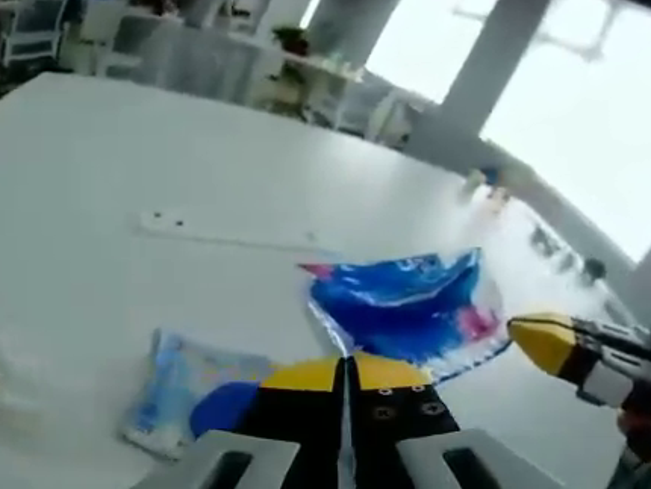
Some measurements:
(1) What's the distance from my viewpoint to the pale blue packet near (171,388) (millimeters)?
Solution: 219
(2) Need depth of the white table near (93,196) from the camera. [millimeters]
Solution: 352
(3) Give me the range from the camera to the white power strip near (217,232). [millimeters]
Solution: 413
(4) Depth estimate for the blue plastic bag near (408,306), please. [millimeters]
Solution: 169
(5) Is the surface at (91,164) nearer the camera than the surface at (420,173) is?
Solution: Yep
